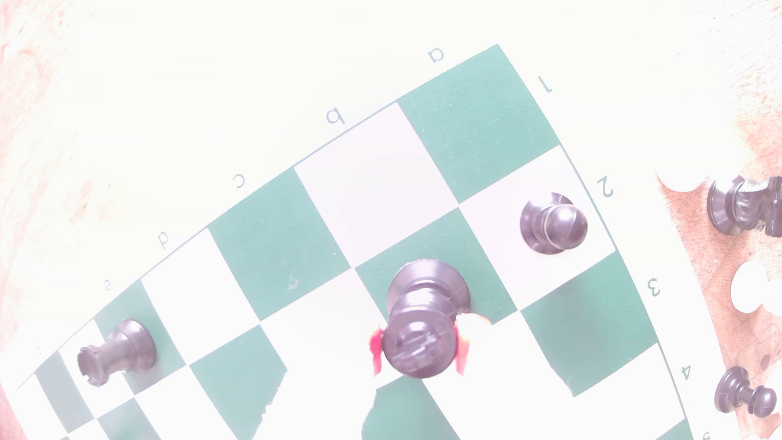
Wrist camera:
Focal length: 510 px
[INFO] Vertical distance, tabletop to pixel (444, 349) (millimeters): 55
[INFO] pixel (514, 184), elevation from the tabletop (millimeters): 0
